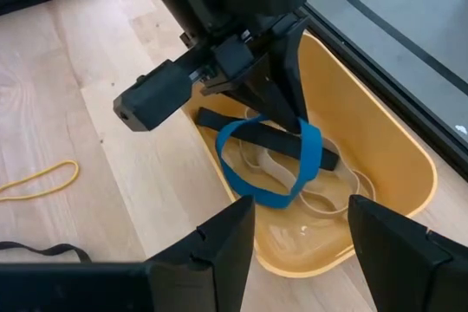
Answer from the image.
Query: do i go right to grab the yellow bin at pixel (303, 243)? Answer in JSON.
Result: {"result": true}
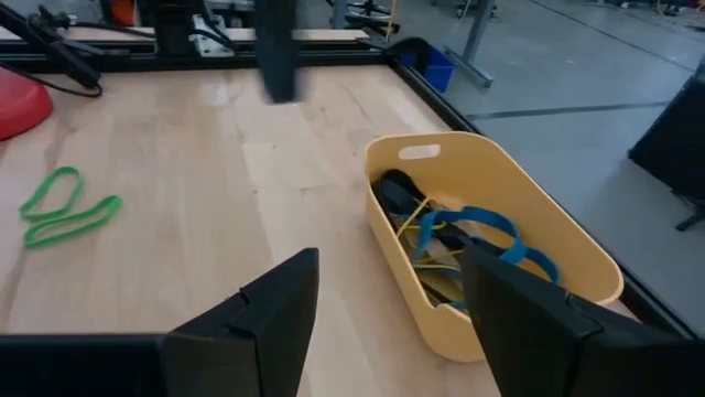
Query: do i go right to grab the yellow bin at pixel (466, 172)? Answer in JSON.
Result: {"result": true}
